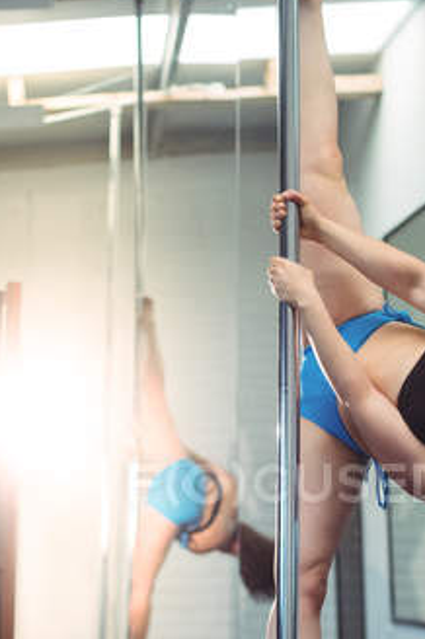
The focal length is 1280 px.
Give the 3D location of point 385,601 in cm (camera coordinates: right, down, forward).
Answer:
(54, 88, 394)

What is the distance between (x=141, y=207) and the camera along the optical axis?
4042 mm

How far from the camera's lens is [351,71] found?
4.16m

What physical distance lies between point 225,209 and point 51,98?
65 cm

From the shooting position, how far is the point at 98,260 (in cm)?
401

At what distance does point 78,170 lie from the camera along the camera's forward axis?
4078 mm

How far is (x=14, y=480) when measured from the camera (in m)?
3.55

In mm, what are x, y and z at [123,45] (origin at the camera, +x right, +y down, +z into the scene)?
(-280, -870, 4121)

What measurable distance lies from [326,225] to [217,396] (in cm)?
160

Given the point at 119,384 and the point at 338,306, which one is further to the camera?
the point at 119,384

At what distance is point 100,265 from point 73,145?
0.40 metres

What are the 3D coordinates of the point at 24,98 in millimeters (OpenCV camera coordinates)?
(-589, -694, 4086)

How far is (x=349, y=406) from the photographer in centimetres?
237

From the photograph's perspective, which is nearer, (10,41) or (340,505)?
(340,505)

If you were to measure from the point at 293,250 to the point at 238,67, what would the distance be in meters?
1.93

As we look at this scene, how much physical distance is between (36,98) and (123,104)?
0.90 feet

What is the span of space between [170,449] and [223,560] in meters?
0.38

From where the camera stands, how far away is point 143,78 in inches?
161

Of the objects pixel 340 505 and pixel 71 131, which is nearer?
pixel 340 505

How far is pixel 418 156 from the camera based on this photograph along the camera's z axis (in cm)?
413

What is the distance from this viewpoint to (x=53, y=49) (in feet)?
13.5
